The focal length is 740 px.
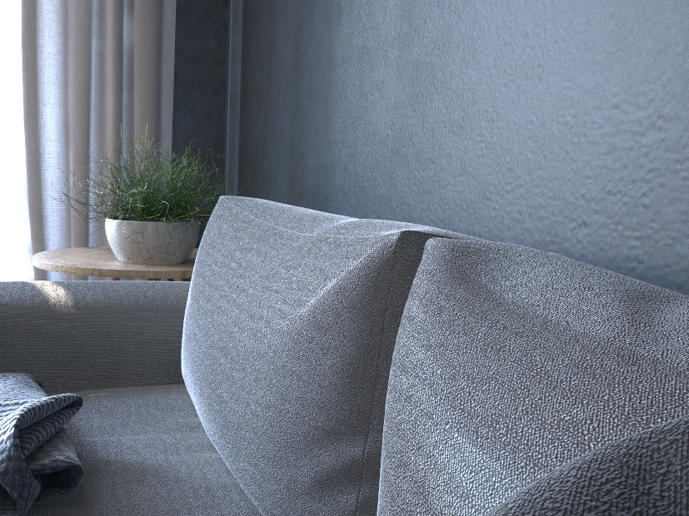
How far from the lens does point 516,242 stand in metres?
1.03

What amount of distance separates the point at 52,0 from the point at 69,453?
197cm

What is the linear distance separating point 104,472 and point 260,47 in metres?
1.71

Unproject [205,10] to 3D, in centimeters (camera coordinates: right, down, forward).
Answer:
(-53, -94, 278)

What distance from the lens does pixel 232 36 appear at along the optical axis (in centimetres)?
281

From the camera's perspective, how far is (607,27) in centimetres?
87

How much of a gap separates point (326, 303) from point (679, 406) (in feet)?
1.42

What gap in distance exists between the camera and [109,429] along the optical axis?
120 centimetres

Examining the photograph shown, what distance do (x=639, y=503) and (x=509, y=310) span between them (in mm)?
262

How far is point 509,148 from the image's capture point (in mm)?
1054

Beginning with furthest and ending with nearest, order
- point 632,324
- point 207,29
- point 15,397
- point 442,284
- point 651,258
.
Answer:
point 207,29 → point 15,397 → point 651,258 → point 442,284 → point 632,324

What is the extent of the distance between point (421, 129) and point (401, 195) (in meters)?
0.14

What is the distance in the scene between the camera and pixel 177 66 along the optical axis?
2.77 m

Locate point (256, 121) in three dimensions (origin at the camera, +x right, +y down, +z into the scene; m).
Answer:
(-0.29, -0.45, 2.45)

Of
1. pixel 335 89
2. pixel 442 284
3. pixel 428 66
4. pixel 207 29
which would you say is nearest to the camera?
pixel 442 284

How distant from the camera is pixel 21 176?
2466 mm

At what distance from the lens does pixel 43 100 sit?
243 cm

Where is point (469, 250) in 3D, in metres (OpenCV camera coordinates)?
(0.11, -0.01, 0.63)

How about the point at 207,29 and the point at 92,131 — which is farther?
the point at 207,29

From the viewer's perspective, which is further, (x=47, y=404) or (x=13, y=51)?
(x=13, y=51)

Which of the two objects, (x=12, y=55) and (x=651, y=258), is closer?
(x=651, y=258)

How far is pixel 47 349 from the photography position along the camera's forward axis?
1412 mm

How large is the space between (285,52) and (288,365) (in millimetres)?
1516
